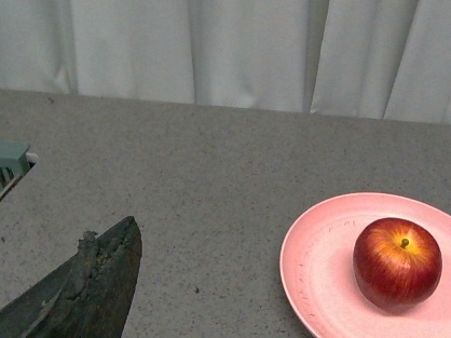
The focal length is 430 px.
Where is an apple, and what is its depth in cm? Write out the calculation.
Position in the image: (398, 260)
Opposite edges: (376, 220), (417, 303)
Apparent span = sqrt((417 - 376)**2 + (303 - 220)**2) = 93 px
Actual span ~ 8.0 cm
Depth = focal length * actual span / apparent span = 430 * 8.0 / 93 = 37.0 cm
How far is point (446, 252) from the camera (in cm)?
47.1
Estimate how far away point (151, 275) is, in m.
0.430
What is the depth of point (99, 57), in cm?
70.4
